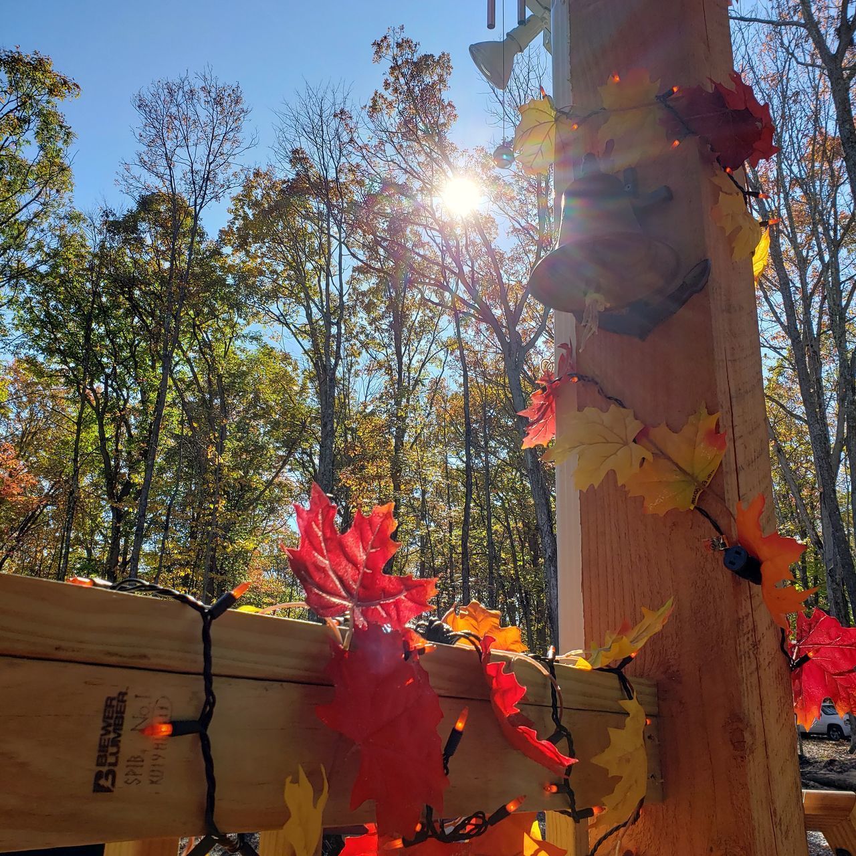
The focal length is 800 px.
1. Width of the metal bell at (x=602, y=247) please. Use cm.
14.2
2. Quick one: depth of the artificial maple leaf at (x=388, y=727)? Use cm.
45.6
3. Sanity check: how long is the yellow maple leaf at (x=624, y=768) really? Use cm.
9.7
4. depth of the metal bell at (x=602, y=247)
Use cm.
73.0
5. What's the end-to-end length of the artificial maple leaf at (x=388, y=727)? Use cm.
11.8
